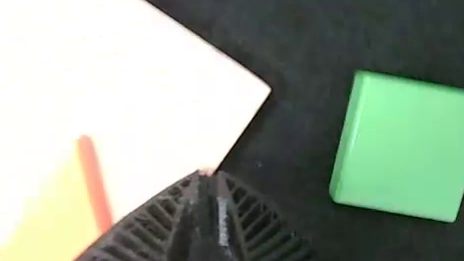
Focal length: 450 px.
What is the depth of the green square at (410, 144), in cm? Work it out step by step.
Real size ≈ 3.8 cm
Edges: (397, 213), (422, 81)
Size in pixels = √((422 - 397)² + (213 - 81)²) = 134 px
Depth = focal length · real size / size in pixels = 450 · 3.8 / 134 = 12.8 cm
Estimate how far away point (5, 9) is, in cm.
11.9
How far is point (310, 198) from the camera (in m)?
0.135
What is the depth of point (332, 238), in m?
0.139
